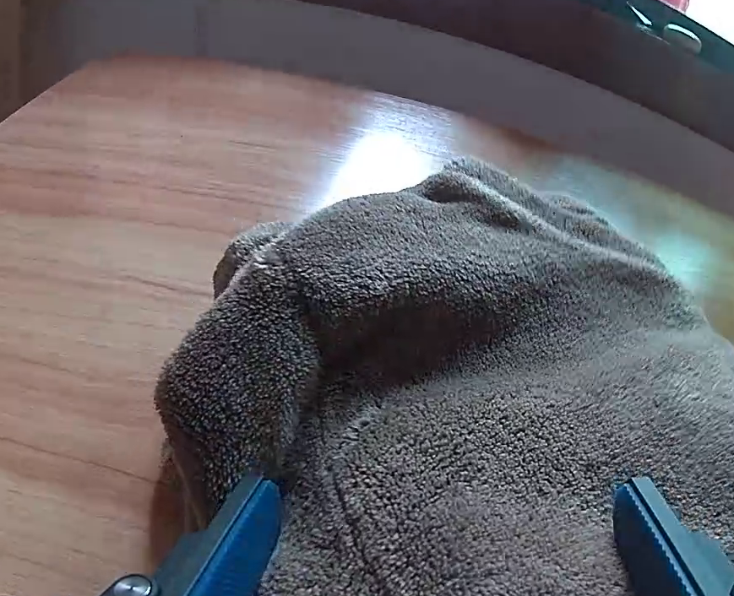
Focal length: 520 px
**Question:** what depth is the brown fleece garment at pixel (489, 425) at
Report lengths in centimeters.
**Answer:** 12.5 cm

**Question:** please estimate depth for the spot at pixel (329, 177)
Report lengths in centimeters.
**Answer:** 33.3 cm

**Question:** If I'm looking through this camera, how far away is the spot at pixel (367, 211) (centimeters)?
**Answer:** 17.3 cm

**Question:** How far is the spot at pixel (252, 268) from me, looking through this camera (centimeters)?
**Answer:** 14.1 cm

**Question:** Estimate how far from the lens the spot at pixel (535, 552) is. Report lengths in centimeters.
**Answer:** 9.4 cm

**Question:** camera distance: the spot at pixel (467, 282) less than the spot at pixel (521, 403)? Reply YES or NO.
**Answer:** NO

